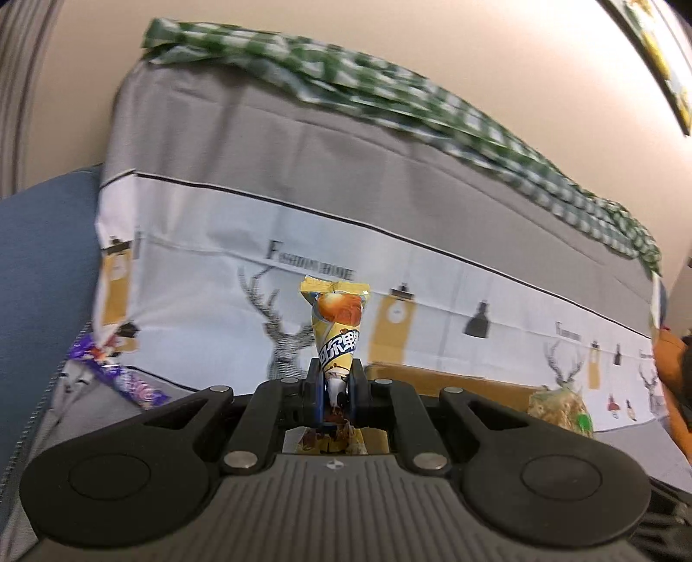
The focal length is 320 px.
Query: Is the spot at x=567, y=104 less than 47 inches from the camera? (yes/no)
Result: Yes.
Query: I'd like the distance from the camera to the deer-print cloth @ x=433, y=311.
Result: ~20 inches.
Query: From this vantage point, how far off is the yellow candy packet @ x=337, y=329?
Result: ~6 inches.
